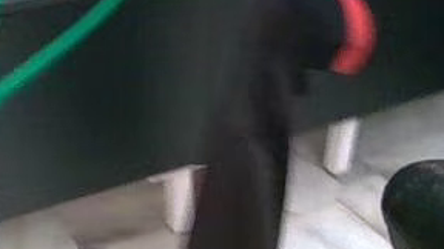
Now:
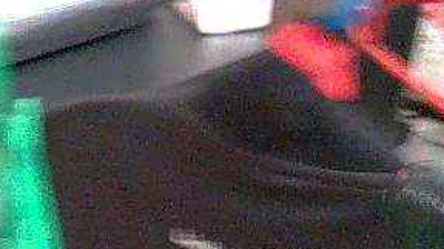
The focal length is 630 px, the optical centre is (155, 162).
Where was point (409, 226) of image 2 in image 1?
on the gripper
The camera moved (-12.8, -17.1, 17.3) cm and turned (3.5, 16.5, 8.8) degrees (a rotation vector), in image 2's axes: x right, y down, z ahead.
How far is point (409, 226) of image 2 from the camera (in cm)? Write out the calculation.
Match in image 1: it moves with the camera, so can't triangulate
Depth by eye ≈ 9.4 cm
